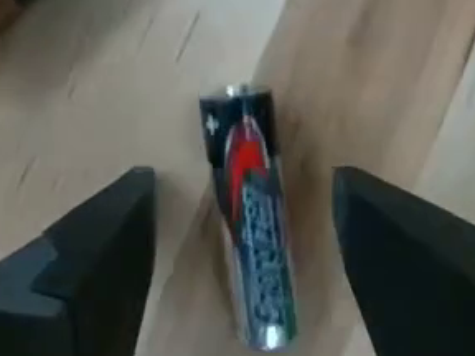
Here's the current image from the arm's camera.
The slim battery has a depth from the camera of 8.6 cm.
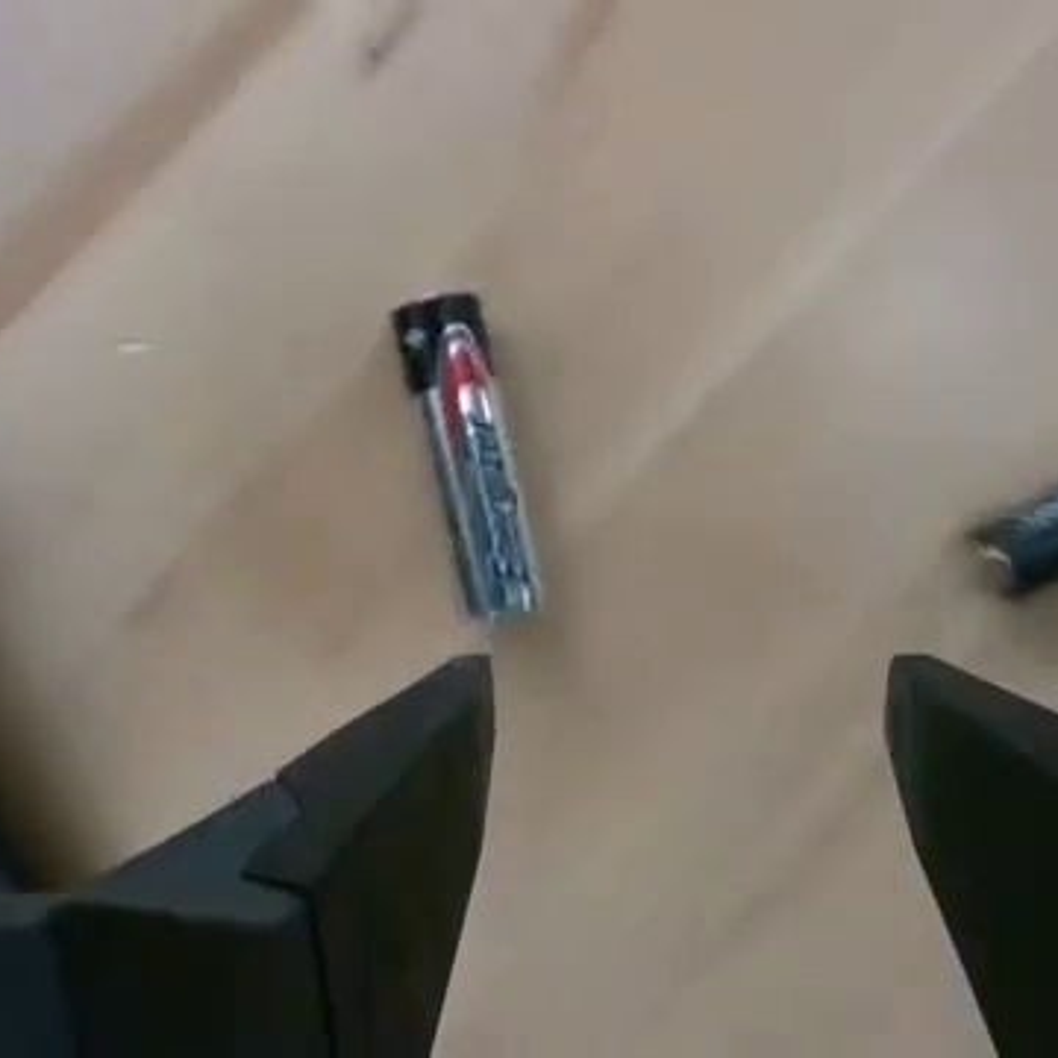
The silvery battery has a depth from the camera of 14.4 cm.
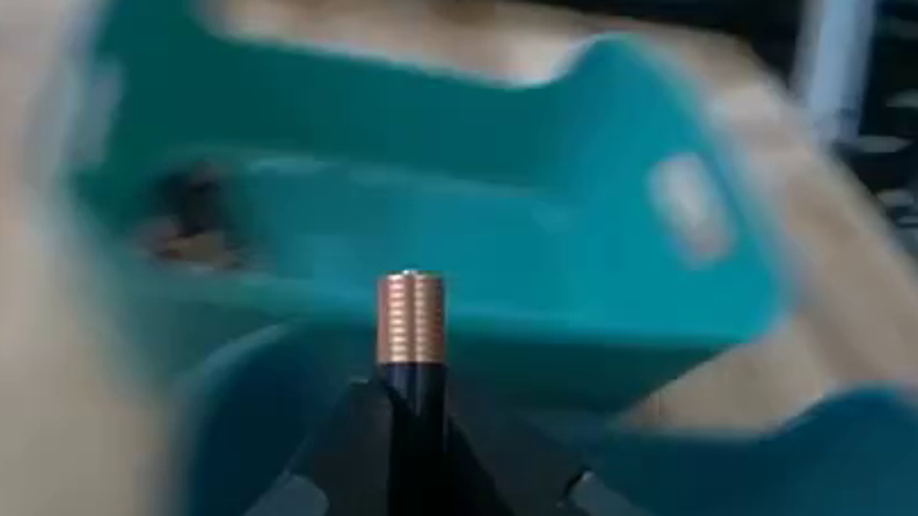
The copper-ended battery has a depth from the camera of 9.9 cm.
